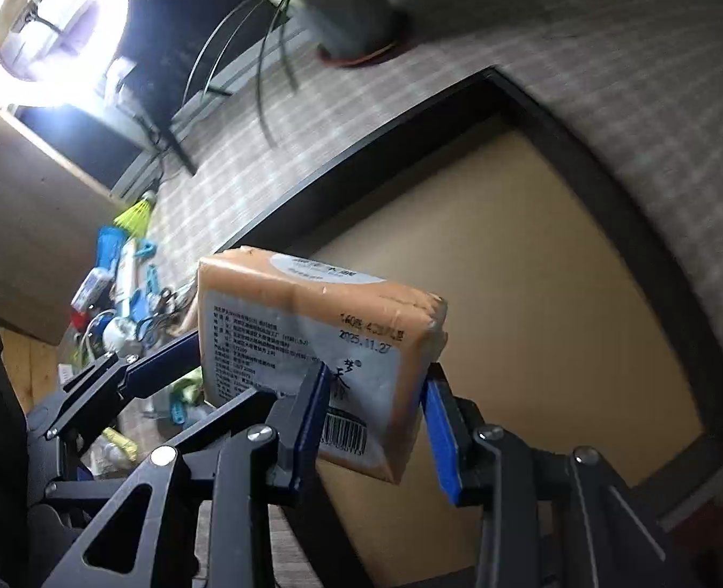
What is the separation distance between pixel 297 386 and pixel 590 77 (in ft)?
1.201

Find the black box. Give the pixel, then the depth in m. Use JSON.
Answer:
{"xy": [372, 153], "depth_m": 0.250}

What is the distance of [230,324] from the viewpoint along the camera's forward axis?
13.6cm

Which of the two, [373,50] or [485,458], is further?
[373,50]

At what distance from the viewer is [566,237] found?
0.680ft

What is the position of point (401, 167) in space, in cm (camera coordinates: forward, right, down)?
(27.1, 3.5, -10.9)

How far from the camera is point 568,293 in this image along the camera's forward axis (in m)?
0.201

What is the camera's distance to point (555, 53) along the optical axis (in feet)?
0.765

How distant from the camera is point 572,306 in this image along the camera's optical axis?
0.198 meters

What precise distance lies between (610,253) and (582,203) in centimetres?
4.4

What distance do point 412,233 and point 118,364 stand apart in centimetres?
22.5

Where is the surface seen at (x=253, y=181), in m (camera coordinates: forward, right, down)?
(0.357, -0.128, -0.131)

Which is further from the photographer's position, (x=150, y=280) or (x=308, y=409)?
(x=150, y=280)

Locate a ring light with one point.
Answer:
[50, 29]

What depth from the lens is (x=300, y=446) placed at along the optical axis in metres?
0.078

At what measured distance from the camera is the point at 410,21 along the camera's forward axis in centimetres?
32.0

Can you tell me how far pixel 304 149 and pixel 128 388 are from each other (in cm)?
29.4

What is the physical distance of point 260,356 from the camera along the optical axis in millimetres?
134

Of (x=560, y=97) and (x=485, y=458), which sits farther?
(x=560, y=97)
